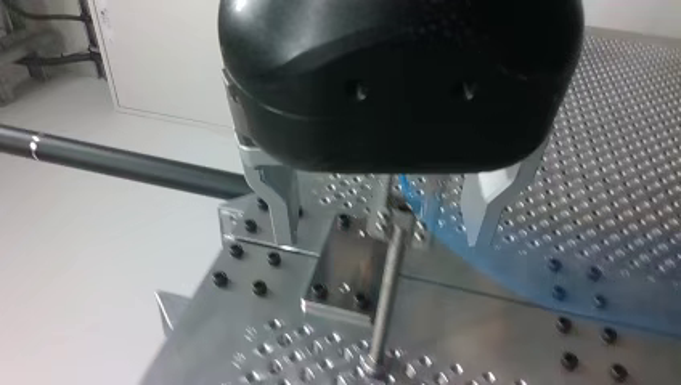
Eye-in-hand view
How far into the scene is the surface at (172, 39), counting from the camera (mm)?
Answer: Around 1623 mm
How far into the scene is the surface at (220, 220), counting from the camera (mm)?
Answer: Around 446 mm
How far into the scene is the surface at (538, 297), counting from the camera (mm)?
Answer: Around 363 mm
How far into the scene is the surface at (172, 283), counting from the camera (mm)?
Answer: Around 1261 mm
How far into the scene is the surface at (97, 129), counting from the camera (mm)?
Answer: Around 1755 mm
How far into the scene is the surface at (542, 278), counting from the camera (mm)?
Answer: Around 378 mm
